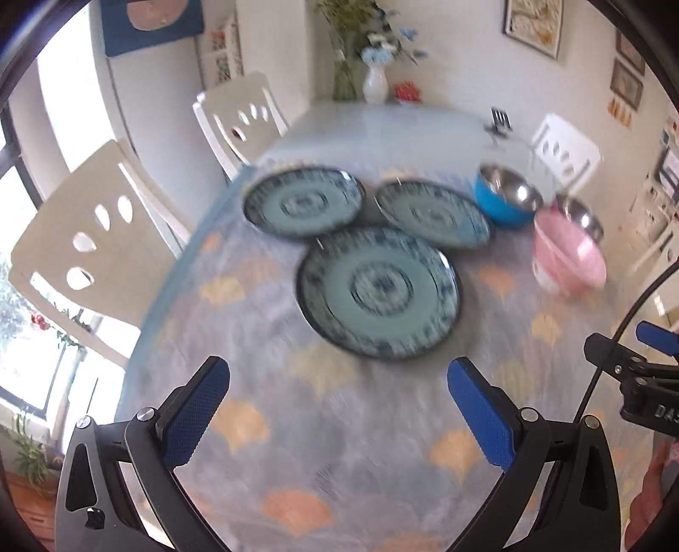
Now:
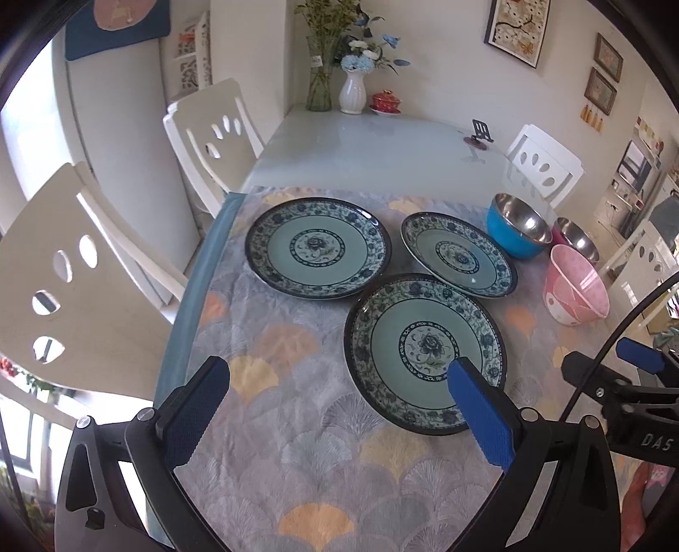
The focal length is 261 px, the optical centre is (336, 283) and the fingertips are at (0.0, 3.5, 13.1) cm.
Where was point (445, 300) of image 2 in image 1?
[409, 249]
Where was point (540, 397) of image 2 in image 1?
[507, 356]
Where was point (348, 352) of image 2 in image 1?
[299, 279]
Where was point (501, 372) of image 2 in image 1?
[454, 320]
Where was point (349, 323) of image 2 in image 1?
[305, 256]
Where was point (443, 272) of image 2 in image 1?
[413, 227]
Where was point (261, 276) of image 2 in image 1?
[252, 222]
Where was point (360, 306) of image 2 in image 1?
[317, 243]
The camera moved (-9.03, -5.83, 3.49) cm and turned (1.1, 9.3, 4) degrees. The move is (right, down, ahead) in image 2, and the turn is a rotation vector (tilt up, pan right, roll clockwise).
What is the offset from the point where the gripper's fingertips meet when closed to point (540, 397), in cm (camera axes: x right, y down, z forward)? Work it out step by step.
In image 1: (507, 356)
Lens distortion: too large to triangulate
Depth ≈ 21.1 cm
Right of the camera ≈ 23.7 cm
Down from the camera ≈ 13.3 cm
Offset = (right, down, depth) − fingertips = (23.7, 13.3, 21.1) − (0.0, 3.5, 13.1) = (23.7, 9.8, 8.0) cm
Between the fingers? no
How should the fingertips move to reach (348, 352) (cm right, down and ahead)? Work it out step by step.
In image 1: (299, 279)
Lens distortion: small
With the camera's turn undone = (299, 279) rotated by (-1.1, -9.3, -4) degrees = (254, 288)
Disparity in x = 254 − 348 = -94 px
Pixels from centre = 254 − 336 = -82 px
Depth = (focal length × move right − pixels from centre × move ahead) ÷ disparity = (261 × (-9.03) − (-82) × 3.49) ÷ (-94) = (-2356.83 − (-286.18)) ÷ (-94) = -2070.65 ÷ (-94) = 22.0 cm
Right of the camera ≈ 1.0 cm
Down from the camera ≈ 6.0 cm
Offset = (right, down, depth) − fingertips = (1.0, 6.0, 22.0) − (0.0, 3.5, 13.1) = (1.0, 2.5, 8.9) cm
Between the fingers? no
